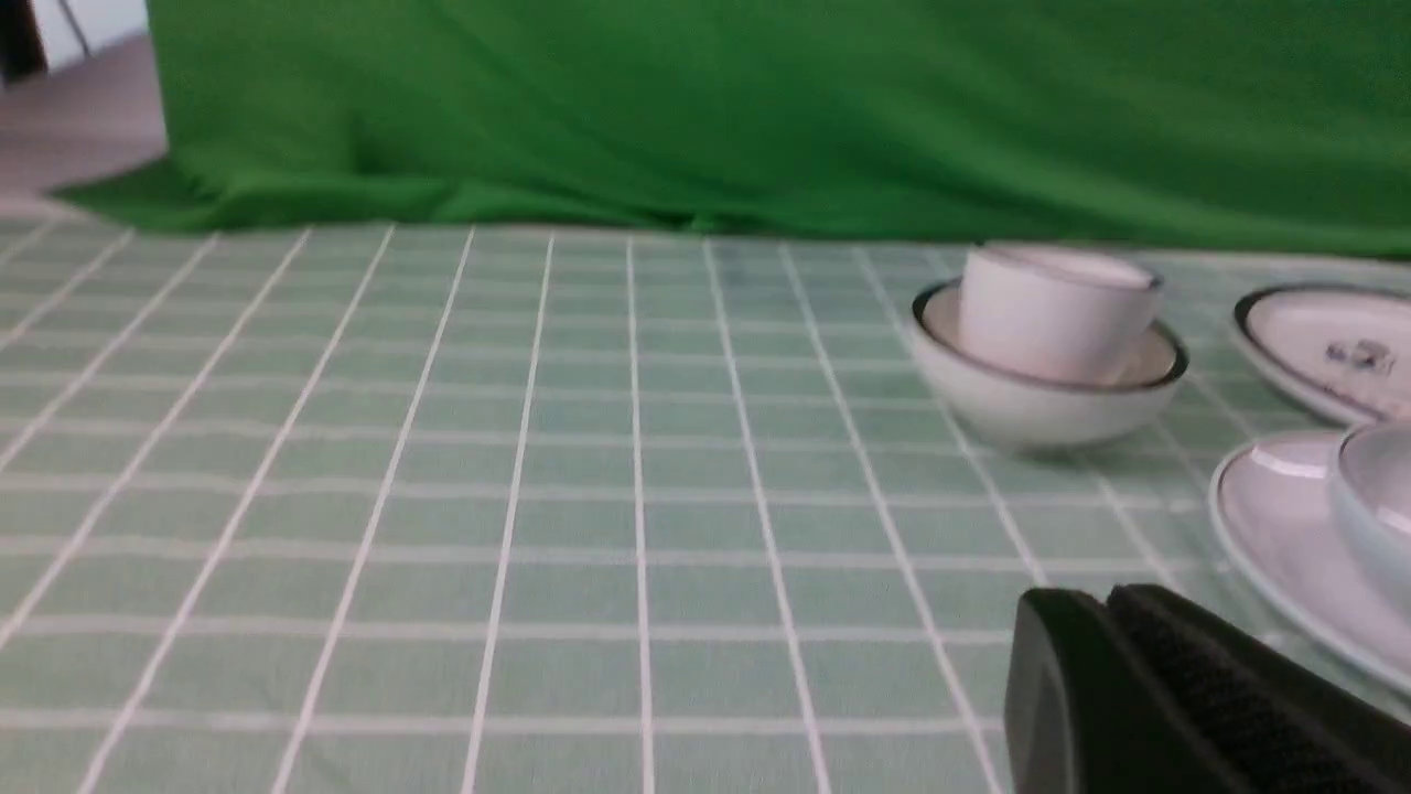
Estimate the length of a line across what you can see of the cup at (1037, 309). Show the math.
True size ~ 7.2 cm
Edges: (961, 297), (1146, 328)
Size in pixels = sqrt((1146 - 961)**2 + (328 - 297)**2) = 188 px
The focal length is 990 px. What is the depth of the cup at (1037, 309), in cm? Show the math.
Depth = focal length * true size / size in pixels = 990 * 7.2 / 188 = 37.9 cm
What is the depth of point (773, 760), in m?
0.280
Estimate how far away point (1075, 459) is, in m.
0.432
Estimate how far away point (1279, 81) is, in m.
0.641
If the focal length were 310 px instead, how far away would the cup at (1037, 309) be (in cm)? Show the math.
Depth = focal length * true size / size in pixels = 310 * 7.2 / 188 = 11.9 cm
